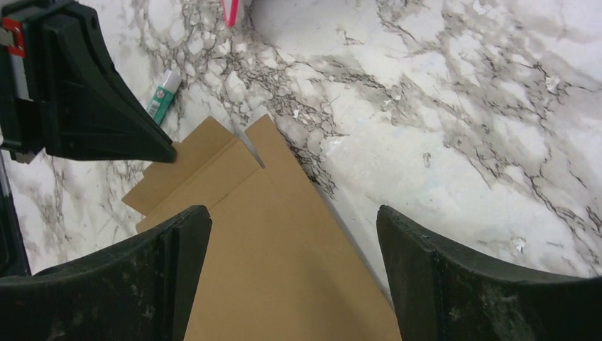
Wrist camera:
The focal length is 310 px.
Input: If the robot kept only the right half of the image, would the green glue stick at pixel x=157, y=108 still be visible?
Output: no
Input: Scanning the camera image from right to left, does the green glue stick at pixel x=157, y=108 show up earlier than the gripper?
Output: no
